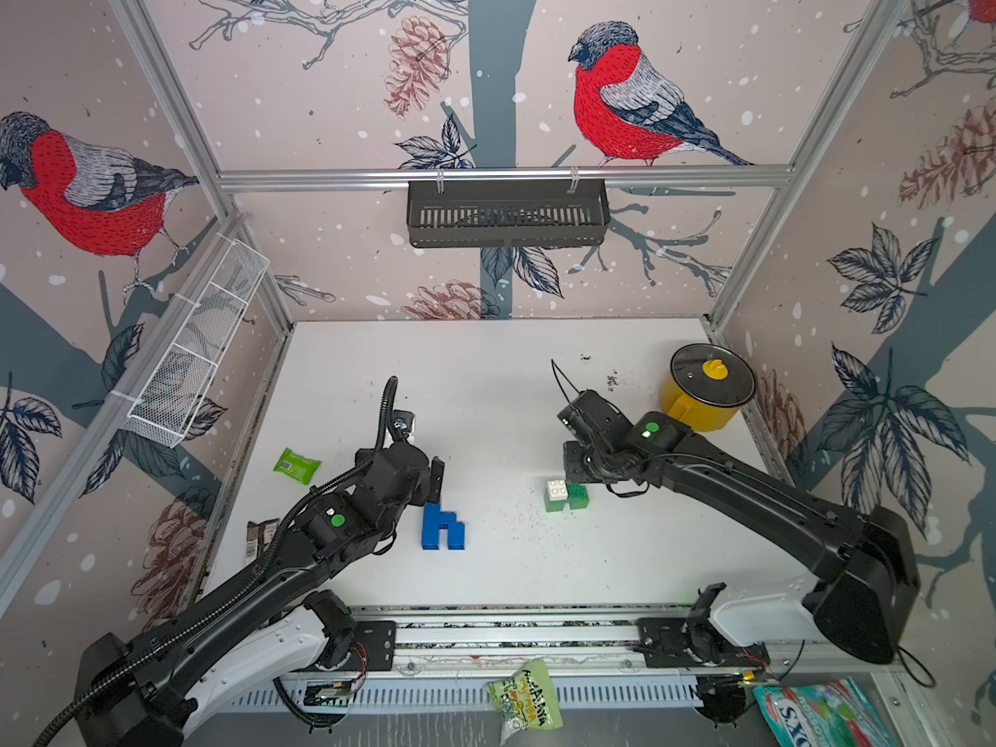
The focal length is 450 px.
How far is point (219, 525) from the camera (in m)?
0.937
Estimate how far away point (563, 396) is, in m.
0.622
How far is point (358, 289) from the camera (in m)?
1.203
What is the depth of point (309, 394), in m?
1.083
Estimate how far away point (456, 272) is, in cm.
116.4
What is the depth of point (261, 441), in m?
1.012
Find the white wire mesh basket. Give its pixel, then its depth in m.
(165, 411), 0.731 m
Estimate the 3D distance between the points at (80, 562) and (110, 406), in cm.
23.0
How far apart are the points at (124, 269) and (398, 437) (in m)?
0.556
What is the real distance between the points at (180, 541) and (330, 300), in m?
0.648
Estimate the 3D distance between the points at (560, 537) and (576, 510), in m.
0.061
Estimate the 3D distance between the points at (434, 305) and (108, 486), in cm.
78.6
